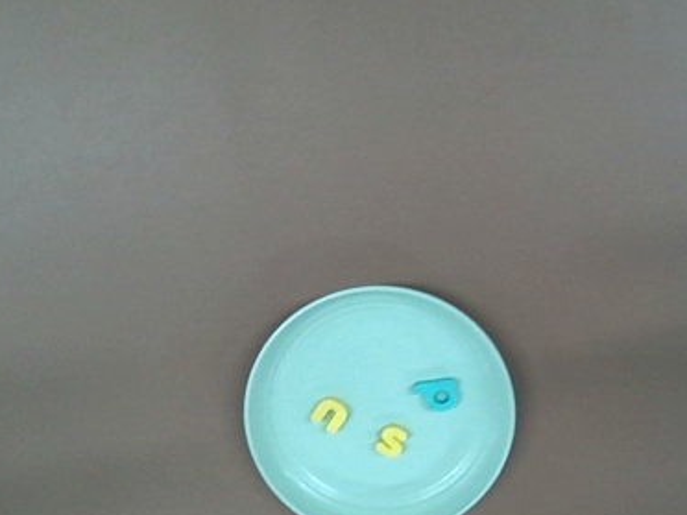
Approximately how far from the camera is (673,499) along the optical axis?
20.93 inches

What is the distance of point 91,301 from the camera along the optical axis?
54.3cm

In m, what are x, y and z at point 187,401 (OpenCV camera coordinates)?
(-0.119, 0.111, 0.550)

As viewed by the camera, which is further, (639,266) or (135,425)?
(135,425)

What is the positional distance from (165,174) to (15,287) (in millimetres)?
143

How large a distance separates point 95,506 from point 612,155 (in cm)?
47.8

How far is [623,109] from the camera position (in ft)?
1.61

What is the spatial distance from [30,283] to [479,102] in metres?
0.35

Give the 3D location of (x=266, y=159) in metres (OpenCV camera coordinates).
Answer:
(-0.053, -0.068, 0.517)

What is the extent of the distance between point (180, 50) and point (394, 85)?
14.8 cm

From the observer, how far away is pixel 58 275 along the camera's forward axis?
0.54 m

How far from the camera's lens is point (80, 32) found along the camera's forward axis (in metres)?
0.51

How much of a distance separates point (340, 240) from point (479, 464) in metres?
0.20

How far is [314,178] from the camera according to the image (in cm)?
51.6

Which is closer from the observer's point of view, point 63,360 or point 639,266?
point 639,266

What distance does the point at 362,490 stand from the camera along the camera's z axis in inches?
21.46

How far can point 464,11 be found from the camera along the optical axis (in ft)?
1.61

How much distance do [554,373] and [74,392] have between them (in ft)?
1.20

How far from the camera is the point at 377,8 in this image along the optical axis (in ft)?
1.63

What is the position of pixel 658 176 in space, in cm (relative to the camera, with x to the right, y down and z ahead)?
(22.3, -5.8, 49.6)
